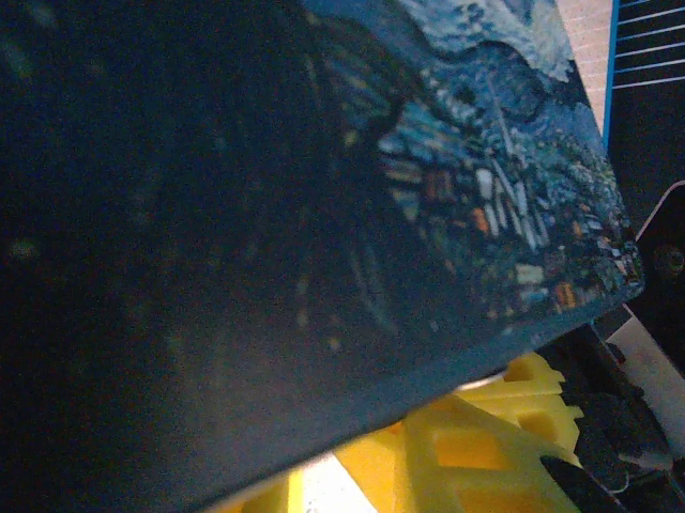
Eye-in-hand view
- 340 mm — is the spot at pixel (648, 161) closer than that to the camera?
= No
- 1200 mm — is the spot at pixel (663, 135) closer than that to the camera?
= Yes
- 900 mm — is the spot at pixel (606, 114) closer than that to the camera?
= Yes
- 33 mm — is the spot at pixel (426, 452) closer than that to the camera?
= No
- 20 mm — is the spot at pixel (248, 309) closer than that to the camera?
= No
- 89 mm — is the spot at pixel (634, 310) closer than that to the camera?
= No
